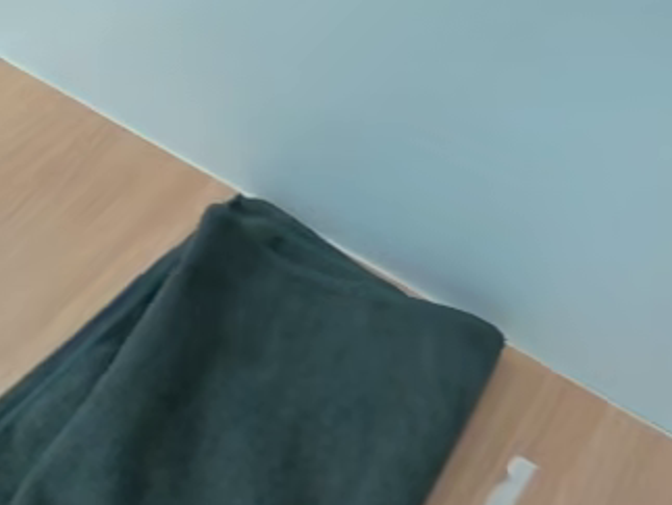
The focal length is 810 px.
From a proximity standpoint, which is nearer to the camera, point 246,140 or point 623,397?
point 623,397

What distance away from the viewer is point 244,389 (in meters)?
0.406

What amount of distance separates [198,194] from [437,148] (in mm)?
173

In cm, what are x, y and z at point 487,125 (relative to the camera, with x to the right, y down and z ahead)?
(6.6, -5.4, 36.5)

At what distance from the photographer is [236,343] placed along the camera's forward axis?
42.0 cm

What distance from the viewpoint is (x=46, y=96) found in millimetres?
546

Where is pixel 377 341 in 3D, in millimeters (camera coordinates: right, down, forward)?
(22, 48, 427)

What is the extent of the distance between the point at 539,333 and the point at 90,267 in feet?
0.823

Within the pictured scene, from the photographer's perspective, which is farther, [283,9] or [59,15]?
[59,15]

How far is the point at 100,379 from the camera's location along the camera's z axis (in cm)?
40.1

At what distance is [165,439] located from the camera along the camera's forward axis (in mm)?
381

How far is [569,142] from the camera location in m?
0.346

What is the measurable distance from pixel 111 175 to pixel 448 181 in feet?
0.721

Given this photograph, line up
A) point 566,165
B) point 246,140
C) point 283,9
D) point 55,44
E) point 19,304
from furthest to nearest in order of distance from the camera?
point 55,44
point 246,140
point 19,304
point 283,9
point 566,165

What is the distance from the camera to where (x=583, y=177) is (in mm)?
352

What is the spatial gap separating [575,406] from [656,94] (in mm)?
179

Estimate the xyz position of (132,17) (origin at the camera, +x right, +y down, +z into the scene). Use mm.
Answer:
(-115, -131, 461)

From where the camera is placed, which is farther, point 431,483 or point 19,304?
point 19,304

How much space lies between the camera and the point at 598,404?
426 millimetres

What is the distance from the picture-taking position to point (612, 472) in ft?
1.312

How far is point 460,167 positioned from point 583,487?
16.8 cm

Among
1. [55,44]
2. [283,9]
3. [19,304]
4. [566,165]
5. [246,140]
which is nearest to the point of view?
[566,165]

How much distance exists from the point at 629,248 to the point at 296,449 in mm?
179
